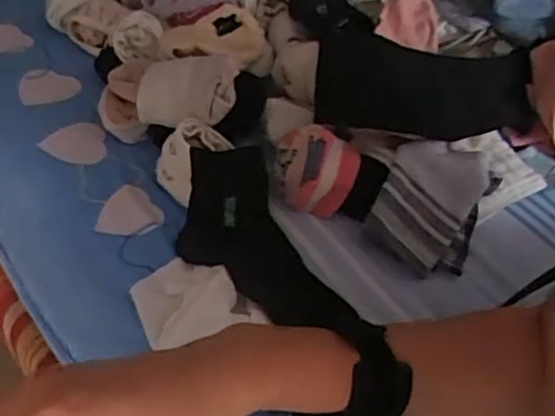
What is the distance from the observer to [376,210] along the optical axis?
0.609 metres

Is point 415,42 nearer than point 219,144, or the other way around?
point 219,144

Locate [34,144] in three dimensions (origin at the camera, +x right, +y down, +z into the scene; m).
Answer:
(-0.238, -0.062, 0.650)

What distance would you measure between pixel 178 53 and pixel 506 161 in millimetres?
337

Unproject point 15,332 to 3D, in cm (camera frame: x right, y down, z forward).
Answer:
(-29.1, 13.8, 73.7)

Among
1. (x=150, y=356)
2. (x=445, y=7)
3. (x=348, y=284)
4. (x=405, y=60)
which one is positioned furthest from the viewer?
(x=445, y=7)

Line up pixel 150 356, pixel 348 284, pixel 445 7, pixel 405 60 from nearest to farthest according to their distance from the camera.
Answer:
pixel 150 356 < pixel 348 284 < pixel 405 60 < pixel 445 7

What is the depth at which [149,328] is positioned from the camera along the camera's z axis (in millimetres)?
555

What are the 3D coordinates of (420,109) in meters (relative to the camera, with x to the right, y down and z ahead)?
(0.142, -0.098, 0.662)

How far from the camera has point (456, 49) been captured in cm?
75.2

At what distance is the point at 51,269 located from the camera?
0.579 meters

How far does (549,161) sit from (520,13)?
17.3 centimetres

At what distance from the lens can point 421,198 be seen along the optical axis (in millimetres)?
609

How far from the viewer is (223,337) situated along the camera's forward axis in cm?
32.4

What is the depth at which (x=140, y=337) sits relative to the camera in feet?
1.842

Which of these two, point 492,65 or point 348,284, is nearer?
point 348,284

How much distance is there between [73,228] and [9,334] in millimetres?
223

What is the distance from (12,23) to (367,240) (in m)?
0.486

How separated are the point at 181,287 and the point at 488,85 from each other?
36.5cm

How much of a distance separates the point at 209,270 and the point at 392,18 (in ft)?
1.087

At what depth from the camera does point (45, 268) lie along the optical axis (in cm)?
58.0

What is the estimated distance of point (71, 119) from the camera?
692 mm

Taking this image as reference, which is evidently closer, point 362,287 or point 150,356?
point 150,356
